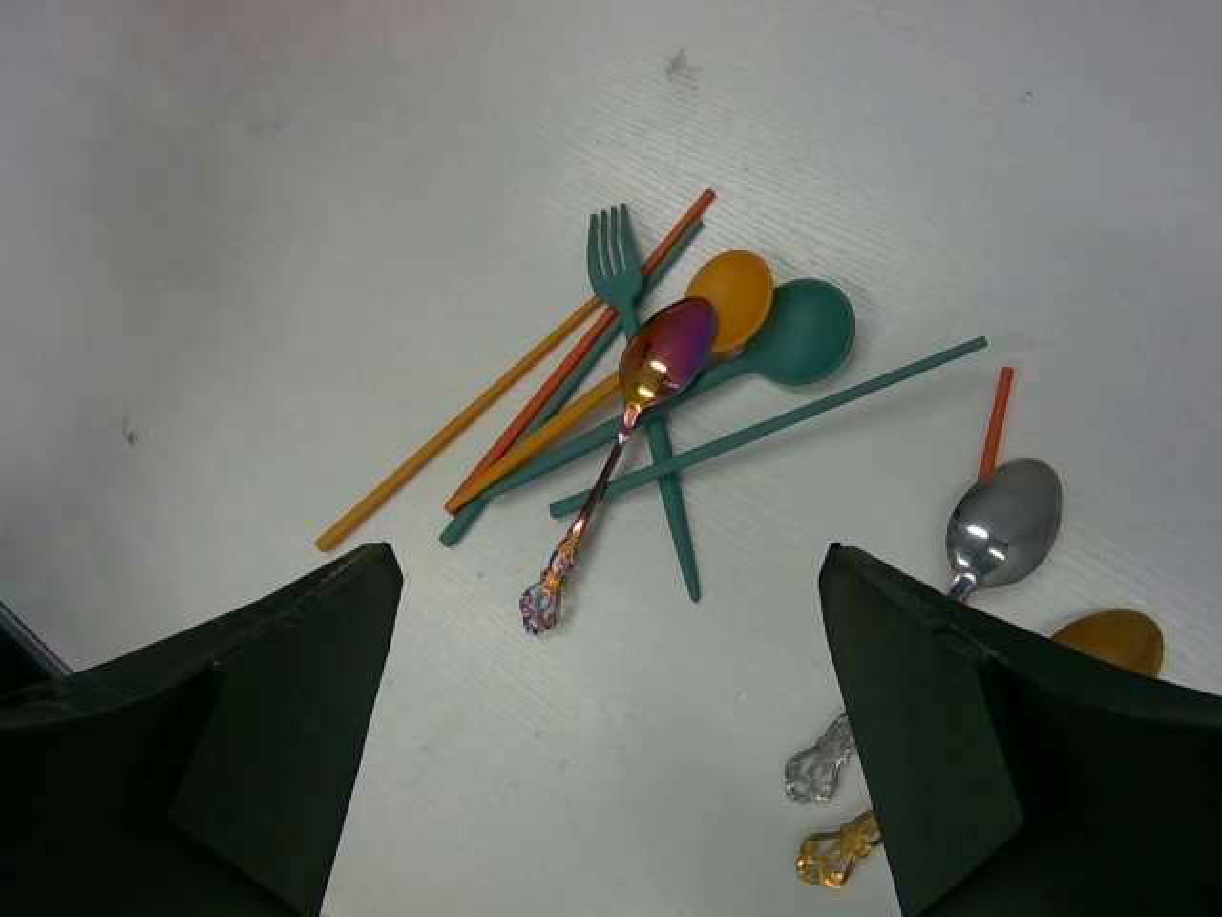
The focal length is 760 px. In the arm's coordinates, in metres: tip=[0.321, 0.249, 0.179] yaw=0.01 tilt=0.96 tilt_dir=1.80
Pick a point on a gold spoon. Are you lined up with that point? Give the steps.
Gold spoon: pixel (1104, 639)
Going straight down, the gripper lands at: (736, 532)
Offset right in the picture ≈ 0.132 m
Offset up in the picture ≈ -0.036 m
Picture right, in the arm's axes = (cos(yaw), sin(yaw)) = (cos(0.01), sin(0.01)) = (1.000, 0.010)
Picture up, in the arm's axes = (-sin(yaw), cos(yaw)) = (-0.010, 1.000)
Move = offset right × picture right + offset up × picture up = 0.132 × (1.000, 0.010) + (-0.036) × (-0.010, 1.000) = (0.132, -0.035) m
New position = tip + move = (0.321, 0.249) + (0.132, -0.035) = (0.453, 0.214) m
Distance to move = √(0.132² + (-0.035)²) = 0.137 m
Lined up (within 0.02 m)? 0.137 ≥ 0.02, so no
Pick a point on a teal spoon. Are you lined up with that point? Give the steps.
Teal spoon: pixel (802, 329)
Going straight down, the gripper lands at: (736, 532)
Offset right in the picture ≈ 0.031 m
Offset up in the picture ≈ 0.080 m
Picture right, in the arm's axes = (cos(yaw), sin(yaw)) = (cos(0.01), sin(0.01)) = (1.000, 0.010)
Picture up, in the arm's axes = (-sin(yaw), cos(yaw)) = (-0.010, 1.000)
Move = offset right × picture right + offset up × picture up = 0.031 × (1.000, 0.010) + 0.080 × (-0.010, 1.000) = (0.030, 0.080) m
New position = tip + move = (0.321, 0.249) + (0.030, 0.080) = (0.351, 0.329) m
Distance to move = √(0.030² + 0.080²) = 0.085 m
Lined up (within 0.02 m)? 0.085 ≥ 0.02, so no
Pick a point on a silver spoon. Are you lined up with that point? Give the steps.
Silver spoon: pixel (1003, 526)
Going straight down, the gripper lands at: (736, 532)
Offset right in the picture ≈ 0.099 m
Offset up in the picture ≈ 0.003 m
Picture right, in the arm's axes = (cos(yaw), sin(yaw)) = (cos(0.01), sin(0.01)) = (1.000, 0.010)
Picture up, in the arm's axes = (-sin(yaw), cos(yaw)) = (-0.010, 1.000)
Move = offset right × picture right + offset up × picture up = 0.099 × (1.000, 0.010) + 0.003 × (-0.010, 1.000) = (0.099, 0.004) m
New position = tip + move = (0.321, 0.249) + (0.099, 0.004) = (0.420, 0.253) m
Distance to move = √(0.099² + 0.004²) = 0.099 m
Lined up (within 0.02 m)? 0.099 ≥ 0.02, so no
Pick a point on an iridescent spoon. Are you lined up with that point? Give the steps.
Iridescent spoon: pixel (665, 354)
Going straight down, the gripper lands at: (736, 532)
Offset right in the picture ≈ -0.024 m
Offset up in the picture ≈ 0.073 m
Picture right, in the arm's axes = (cos(yaw), sin(yaw)) = (cos(0.01), sin(0.01)) = (1.000, 0.010)
Picture up, in the arm's axes = (-sin(yaw), cos(yaw)) = (-0.010, 1.000)
Move = offset right × picture right + offset up × picture up = -0.024 × (1.000, 0.010) + 0.073 × (-0.010, 1.000) = (-0.025, 0.073) m
New position = tip + move = (0.321, 0.249) + (-0.025, 0.073) = (0.296, 0.322) m
Distance to move = √((-0.025)² + 0.073²) = 0.077 m
Lined up (within 0.02 m)? 0.077 ≥ 0.02, so no
